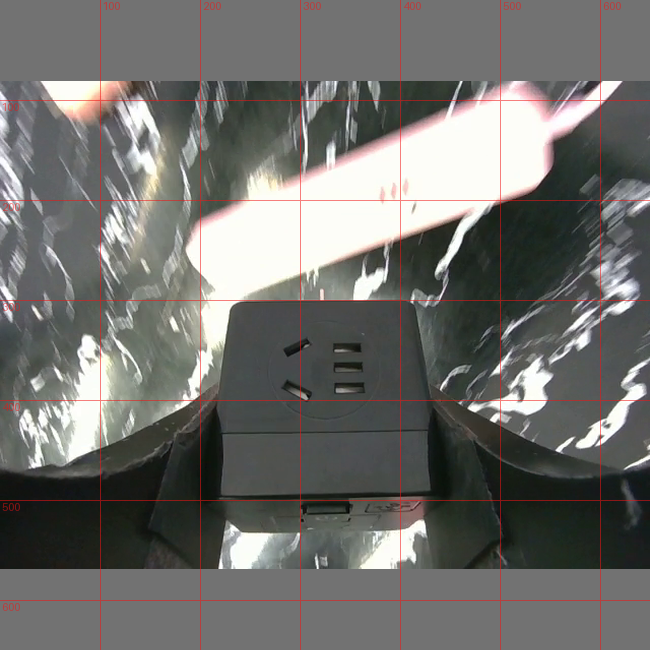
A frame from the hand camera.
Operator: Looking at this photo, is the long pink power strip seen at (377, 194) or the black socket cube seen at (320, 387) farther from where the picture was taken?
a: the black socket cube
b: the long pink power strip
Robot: b
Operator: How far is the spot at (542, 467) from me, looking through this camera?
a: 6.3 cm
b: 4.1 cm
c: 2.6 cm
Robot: a
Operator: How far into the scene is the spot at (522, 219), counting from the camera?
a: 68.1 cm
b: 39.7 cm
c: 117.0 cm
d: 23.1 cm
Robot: d
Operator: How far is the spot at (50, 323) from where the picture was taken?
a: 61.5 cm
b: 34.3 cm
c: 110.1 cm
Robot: b
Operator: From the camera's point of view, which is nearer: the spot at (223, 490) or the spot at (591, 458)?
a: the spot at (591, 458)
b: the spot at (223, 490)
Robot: b
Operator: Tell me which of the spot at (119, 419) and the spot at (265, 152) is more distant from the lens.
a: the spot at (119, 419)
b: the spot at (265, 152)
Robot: a
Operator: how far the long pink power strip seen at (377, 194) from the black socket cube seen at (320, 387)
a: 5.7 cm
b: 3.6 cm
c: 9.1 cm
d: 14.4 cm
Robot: d
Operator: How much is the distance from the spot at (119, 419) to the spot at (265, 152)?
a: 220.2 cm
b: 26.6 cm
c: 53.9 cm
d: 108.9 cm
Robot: b
